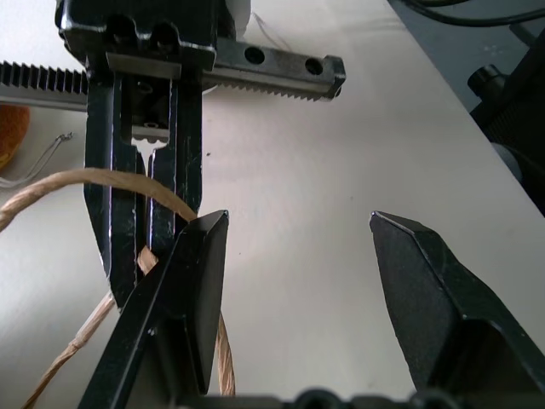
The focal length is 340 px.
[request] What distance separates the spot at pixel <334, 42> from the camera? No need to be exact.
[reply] 9 inches
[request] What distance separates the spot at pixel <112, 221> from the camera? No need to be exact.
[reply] 3 inches
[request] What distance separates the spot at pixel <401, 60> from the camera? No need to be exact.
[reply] 9 inches
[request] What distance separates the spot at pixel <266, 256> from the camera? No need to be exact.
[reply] 6 inches
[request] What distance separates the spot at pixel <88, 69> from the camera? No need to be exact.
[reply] 4 inches
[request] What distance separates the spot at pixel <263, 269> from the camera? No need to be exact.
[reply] 6 inches
